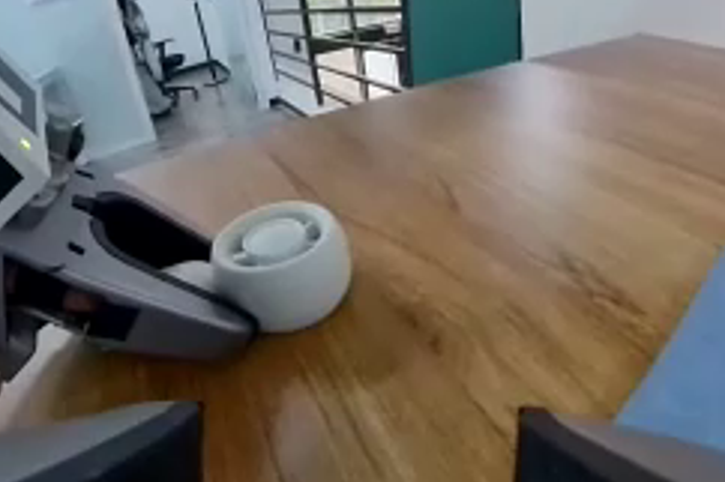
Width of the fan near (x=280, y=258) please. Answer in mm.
70

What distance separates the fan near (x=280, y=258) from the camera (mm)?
218

